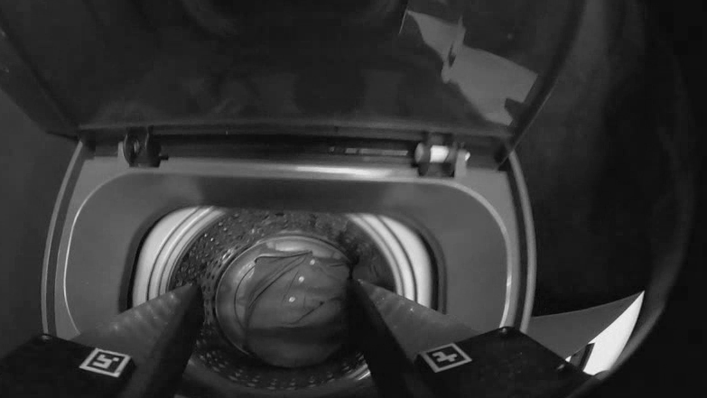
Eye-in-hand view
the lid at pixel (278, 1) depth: 10.5 cm
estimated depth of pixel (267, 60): 13.9 cm
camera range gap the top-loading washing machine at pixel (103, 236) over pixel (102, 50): 7.0 cm
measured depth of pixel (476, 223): 21.3 cm
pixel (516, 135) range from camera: 20.6 cm
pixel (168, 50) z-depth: 11.7 cm
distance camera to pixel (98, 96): 13.2 cm
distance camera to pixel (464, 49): 13.9 cm
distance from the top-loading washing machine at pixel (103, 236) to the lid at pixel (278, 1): 23.1 cm
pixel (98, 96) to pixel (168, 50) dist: 7.5 cm
